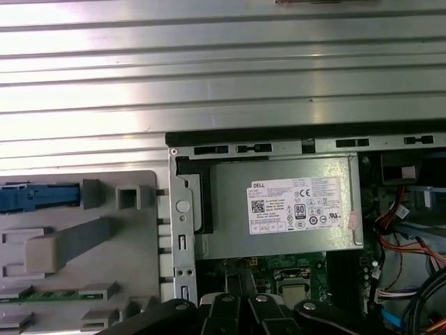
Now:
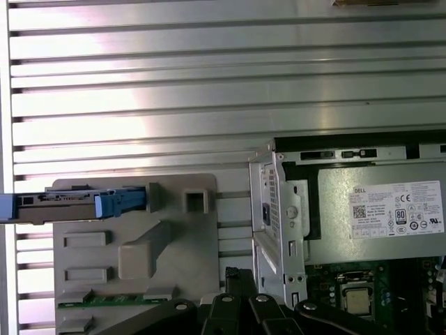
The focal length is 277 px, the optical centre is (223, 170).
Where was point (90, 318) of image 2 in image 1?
[29, 314]
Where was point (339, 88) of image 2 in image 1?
[280, 85]
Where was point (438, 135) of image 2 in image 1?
[334, 130]
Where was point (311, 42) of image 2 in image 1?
[253, 40]
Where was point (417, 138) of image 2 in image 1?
[313, 132]
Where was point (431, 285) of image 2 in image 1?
[367, 281]
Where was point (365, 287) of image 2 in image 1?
[302, 283]
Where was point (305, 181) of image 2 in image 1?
[197, 176]
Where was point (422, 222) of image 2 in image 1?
[322, 217]
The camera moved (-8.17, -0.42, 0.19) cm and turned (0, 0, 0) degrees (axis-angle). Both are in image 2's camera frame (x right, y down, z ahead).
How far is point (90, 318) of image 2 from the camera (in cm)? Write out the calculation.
Same point in image 1: (29, 314)
Lens distortion: small
With the camera's turn undone = (29, 314) rotated by (0, 0, 0) degrees = (29, 314)
Shift in x = 29 - 90 = -61 px
Pixels from centre = 29 - 223 = -194 px
Depth = (focal length * move right - pixels from centre * move ahead) / shift = (277 * (-8.17) - (-194) * 0.19) / (-61) = (-2263.09 - (-36.86)) / (-61) = -2226.23 / (-61) = 36.5 cm
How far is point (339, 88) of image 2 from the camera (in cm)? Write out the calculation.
Same point in image 1: (280, 85)
Lens distortion: small
With the camera's turn undone = (280, 85) rotated by (0, 0, 0) degrees = (280, 85)
Shift in x = 280 - 339 = -59 px
Pixels from centre = 280 - 223 = 57 px
Depth = (focal length * move right - pixels from centre * move ahead) / shift = (277 * (-8.17) - 57 * 0.19) / (-59) = (-2263.09 - 10.83) / (-59) = -2273.92 / (-59) = 38.5 cm
